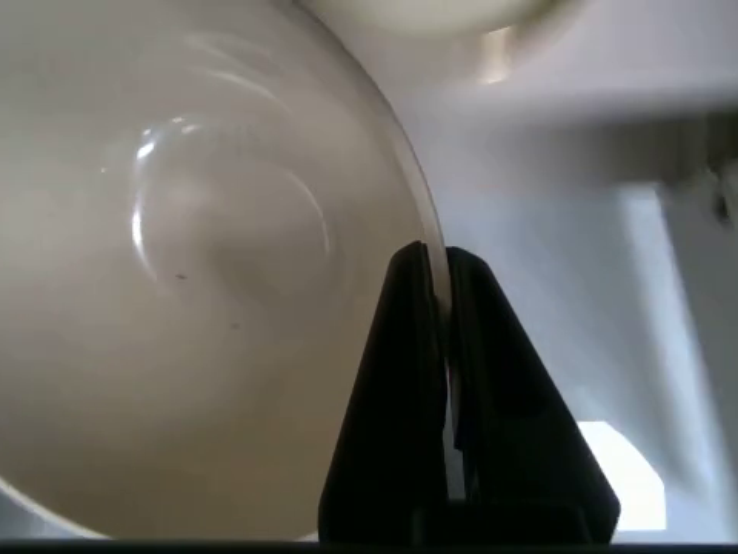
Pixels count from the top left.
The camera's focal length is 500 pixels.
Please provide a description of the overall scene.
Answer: A gripper with two black, tapering fingers is positioned around the rim of a round, glossy, off-white dish, which fills much of the left side of the view. The inside of the dish shows bright reflections and a couple of small dark specks. Behind it are a blurred grey surface with a bright patch of light and, at the top, part of another pale, rounded object.
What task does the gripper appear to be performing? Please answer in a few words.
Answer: Gripping a dish by its rim
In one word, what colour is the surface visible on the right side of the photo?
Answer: Grey
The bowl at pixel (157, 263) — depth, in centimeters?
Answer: Approximately 18.7 centimeters.
